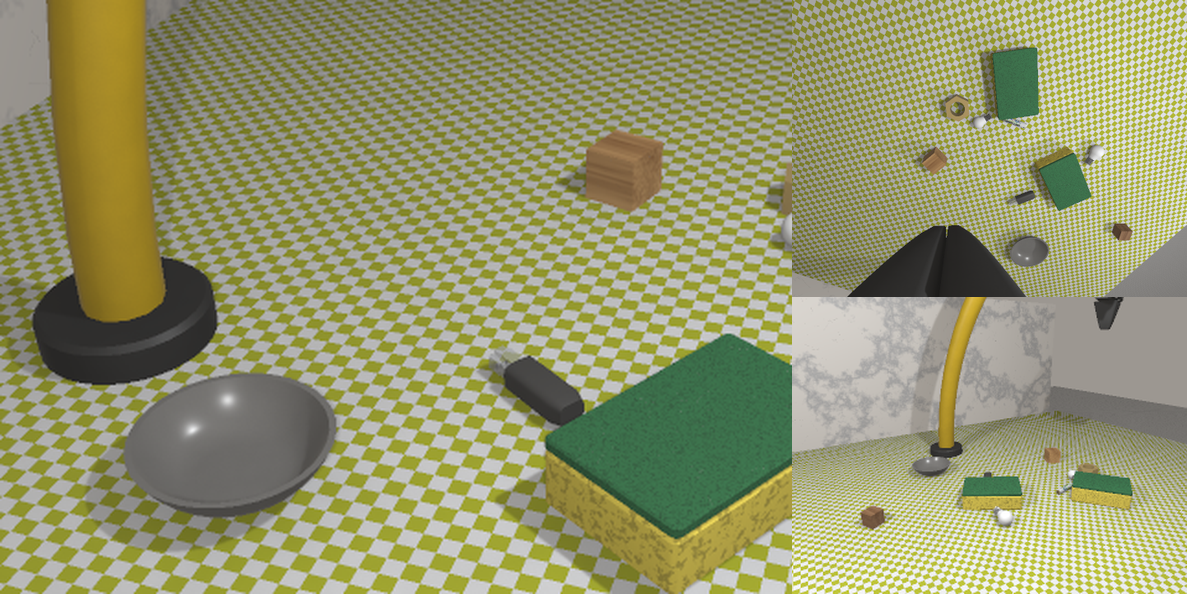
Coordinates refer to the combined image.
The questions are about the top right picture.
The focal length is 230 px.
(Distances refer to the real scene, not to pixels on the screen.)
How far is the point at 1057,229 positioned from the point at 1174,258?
5.181 ft

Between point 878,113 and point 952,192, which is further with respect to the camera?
point 952,192

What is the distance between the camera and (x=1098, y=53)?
39.9 cm

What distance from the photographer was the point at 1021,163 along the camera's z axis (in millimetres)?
465

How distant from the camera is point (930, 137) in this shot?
423mm

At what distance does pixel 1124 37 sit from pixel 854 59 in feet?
1.444

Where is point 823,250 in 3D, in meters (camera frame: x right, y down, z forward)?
(-0.377, 0.230, 0.498)

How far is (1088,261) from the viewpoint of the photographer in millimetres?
593

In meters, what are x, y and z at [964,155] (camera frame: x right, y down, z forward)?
(-0.050, 0.014, 0.445)

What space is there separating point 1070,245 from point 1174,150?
298mm

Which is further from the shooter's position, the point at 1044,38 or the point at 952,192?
the point at 952,192

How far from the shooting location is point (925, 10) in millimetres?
344

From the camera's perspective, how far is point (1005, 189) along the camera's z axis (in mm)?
485

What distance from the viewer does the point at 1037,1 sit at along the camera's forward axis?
35.8cm

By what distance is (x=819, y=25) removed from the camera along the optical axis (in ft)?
1.096

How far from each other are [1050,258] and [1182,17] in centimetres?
53.3
